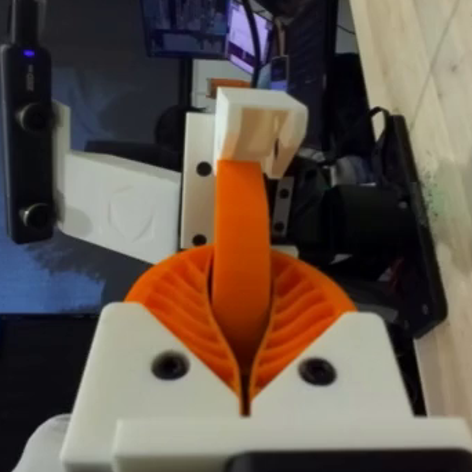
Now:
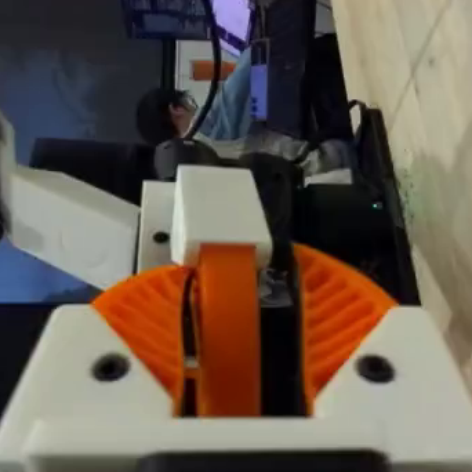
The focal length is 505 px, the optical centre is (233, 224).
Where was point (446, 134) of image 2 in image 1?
[469, 134]
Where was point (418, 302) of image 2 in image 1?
[442, 296]
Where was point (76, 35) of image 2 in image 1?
[97, 53]
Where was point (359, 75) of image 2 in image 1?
[382, 83]
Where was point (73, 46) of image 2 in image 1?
[94, 64]
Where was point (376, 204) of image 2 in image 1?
[401, 204]
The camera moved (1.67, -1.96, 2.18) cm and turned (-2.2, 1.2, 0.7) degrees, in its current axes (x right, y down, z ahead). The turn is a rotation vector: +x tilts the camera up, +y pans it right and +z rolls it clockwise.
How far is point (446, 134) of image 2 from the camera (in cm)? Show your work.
In image 1: (469, 134)
Lens distortion: small
Without the rotation = (469, 134) rotated by (2.2, -1.2, -0.7) degrees = (457, 112)
Parallax in y = 112 - 134 = -22 px
Pixels from centre = 112 - 224 = -112 px
Depth = (focal length * move down - pixels from centre * move ahead) / parallax = (505 * (-1.96) - (-112) * 2.18) / (-22) = (-989.8 - (-244.16)) / (-22) = -745.64 / (-22) = 33.9 cm
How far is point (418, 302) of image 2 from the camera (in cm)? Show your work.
In image 1: (442, 296)
Lens distortion: small
Without the rotation = (442, 296) rotated by (2.2, -1.2, -0.7) degrees = (430, 273)
Parallax in y = 273 - 302 = -29 px
Pixels from centre = 273 - 224 = 49 px
Depth = (focal length * move down - pixels from centre * move ahead) / parallax = (505 * (-1.96) - 49 * 2.18) / (-29) = (-989.8 - 106.82) / (-29) = -1096.62 / (-29) = 37.8 cm
